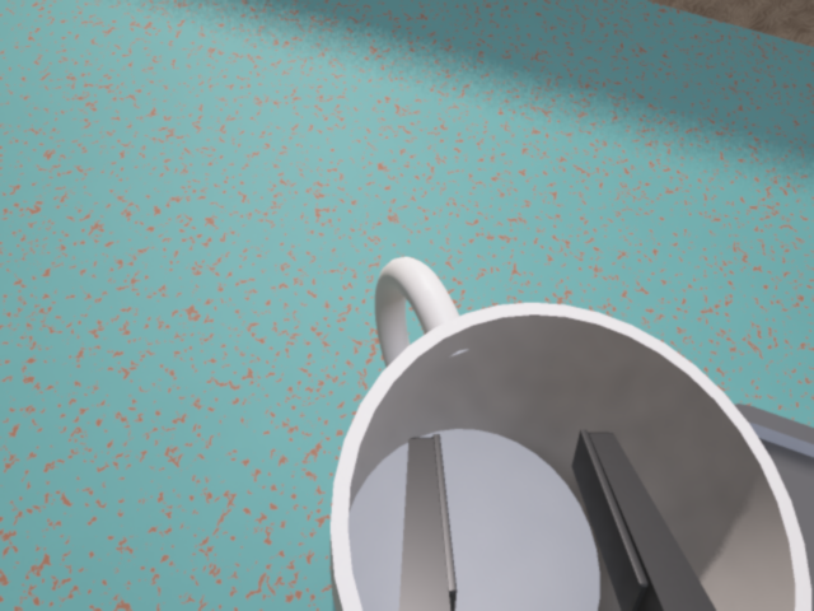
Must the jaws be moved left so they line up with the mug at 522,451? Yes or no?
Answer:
no
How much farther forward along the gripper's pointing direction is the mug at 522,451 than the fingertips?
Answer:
roughly 6.4 cm
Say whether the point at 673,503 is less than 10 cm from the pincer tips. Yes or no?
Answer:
yes
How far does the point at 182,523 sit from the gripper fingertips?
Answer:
roughly 12.5 cm
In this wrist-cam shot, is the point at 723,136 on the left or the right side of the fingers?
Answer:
right
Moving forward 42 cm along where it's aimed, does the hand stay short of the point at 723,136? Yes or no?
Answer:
no
